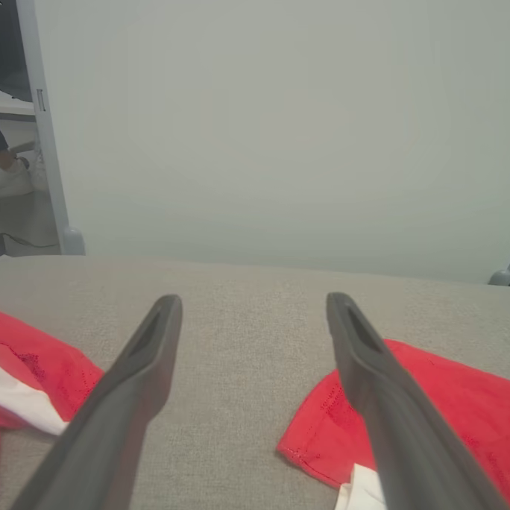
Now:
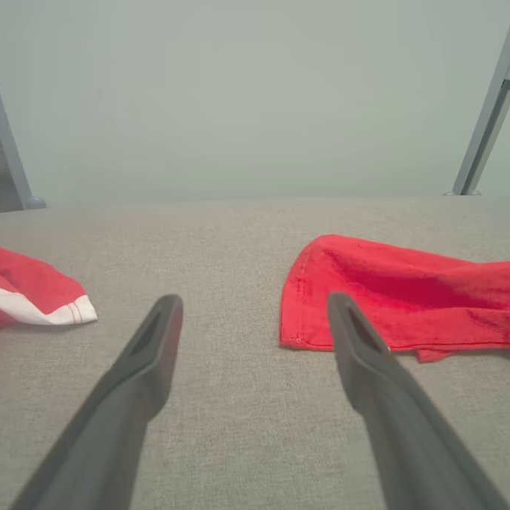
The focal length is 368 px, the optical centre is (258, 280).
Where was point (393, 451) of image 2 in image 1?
on the gripper
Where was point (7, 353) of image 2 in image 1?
[19, 468]
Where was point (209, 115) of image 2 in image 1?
[260, 167]
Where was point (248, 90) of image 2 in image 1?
[304, 146]
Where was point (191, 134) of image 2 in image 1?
[239, 184]
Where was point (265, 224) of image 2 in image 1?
[320, 311]
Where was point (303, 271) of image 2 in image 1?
hidden
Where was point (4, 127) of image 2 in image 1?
[51, 158]
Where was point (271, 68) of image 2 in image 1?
[331, 127]
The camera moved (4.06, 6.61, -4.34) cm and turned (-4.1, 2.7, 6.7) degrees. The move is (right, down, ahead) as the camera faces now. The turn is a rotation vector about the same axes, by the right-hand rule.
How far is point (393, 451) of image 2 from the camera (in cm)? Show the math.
Match in image 1: it moves with the camera, so can't triangulate
Depth ~ 6.5 cm
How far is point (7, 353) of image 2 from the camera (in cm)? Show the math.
Match in image 1: (19, 468)
Lens distortion: too large to triangulate
Depth ~ 27.3 cm
